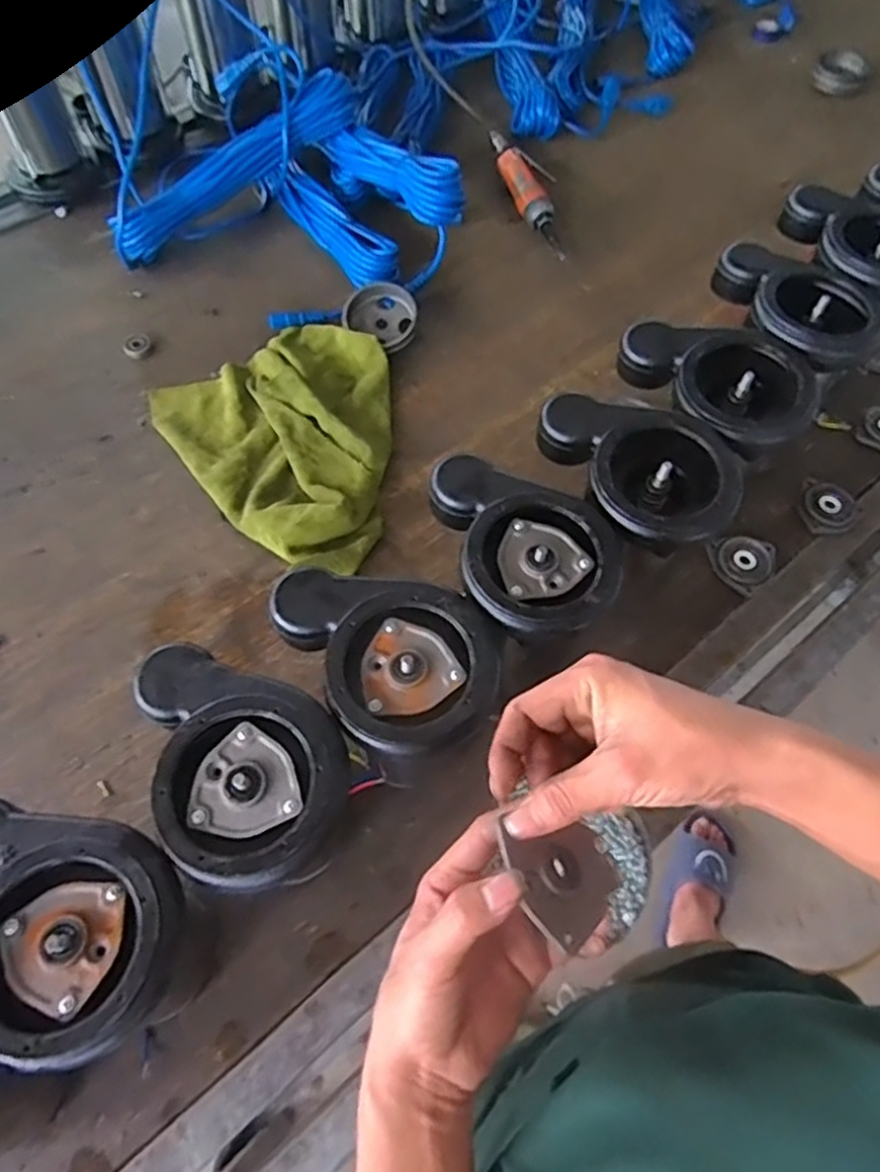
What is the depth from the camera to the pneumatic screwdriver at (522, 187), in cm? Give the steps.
Edge pixels: (497, 131), (560, 258)
Physical span parallel to the image plane ≈ 19.5 cm
Span in the image = √((560 − 497)² + (258 − 131)²) = 142 px
Focal length ≈ 710 px
Depth = focal length × physical span ÷ span in the image = 710 × 19.5 ÷ 142 = 97.5 cm
